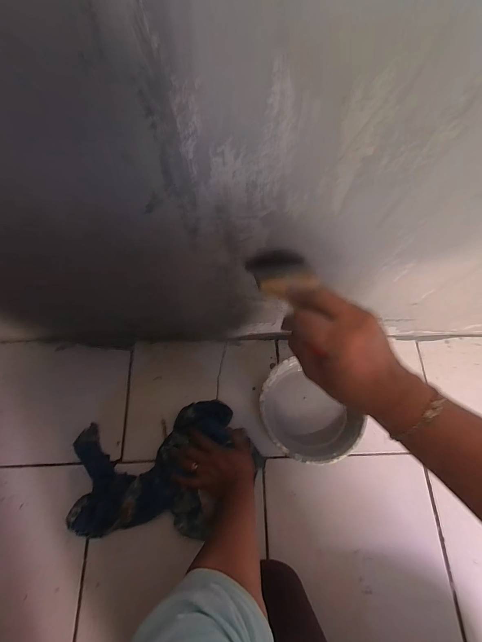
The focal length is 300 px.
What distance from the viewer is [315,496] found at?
1.879ft

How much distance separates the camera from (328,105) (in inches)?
8.14

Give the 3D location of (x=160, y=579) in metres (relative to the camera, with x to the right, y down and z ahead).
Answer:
(-0.132, 0.426, 0.495)

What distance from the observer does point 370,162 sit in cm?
25.1

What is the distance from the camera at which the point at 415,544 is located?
0.539 metres

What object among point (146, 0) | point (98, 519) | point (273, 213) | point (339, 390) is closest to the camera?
point (146, 0)

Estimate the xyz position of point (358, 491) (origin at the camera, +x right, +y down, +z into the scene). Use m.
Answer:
(0.226, 0.330, 0.578)

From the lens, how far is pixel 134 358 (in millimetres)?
646

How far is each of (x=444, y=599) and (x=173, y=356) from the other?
64.8 centimetres

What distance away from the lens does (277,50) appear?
177mm

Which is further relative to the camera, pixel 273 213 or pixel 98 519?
pixel 98 519

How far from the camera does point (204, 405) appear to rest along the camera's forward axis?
1.969 ft

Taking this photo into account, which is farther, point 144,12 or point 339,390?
point 339,390

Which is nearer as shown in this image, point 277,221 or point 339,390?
point 339,390

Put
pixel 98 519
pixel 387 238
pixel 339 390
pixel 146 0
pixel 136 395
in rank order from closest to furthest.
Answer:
1. pixel 146 0
2. pixel 339 390
3. pixel 387 238
4. pixel 98 519
5. pixel 136 395

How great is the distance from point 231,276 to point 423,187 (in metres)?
0.236

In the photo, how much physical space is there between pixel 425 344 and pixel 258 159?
0.620 meters

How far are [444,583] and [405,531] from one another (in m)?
0.089

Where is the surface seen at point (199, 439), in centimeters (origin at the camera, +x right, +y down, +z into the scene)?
(-7.8, 22.1, 56.1)

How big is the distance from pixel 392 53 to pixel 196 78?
0.119 m

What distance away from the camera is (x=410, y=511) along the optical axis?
0.559 metres

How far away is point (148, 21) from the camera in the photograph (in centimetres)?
16.3

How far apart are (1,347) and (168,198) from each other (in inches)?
22.36
